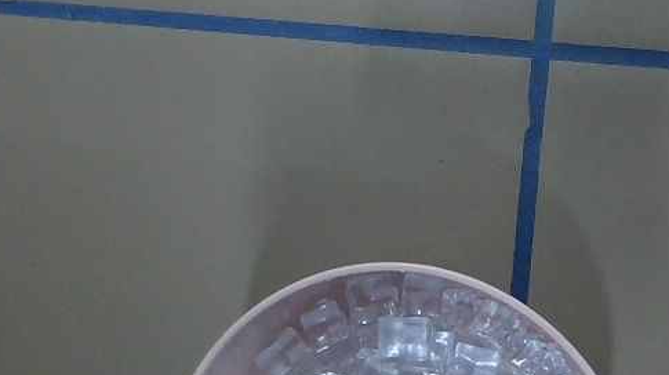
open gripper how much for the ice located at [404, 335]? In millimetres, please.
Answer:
25 mm
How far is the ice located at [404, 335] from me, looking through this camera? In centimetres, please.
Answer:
29.1 cm
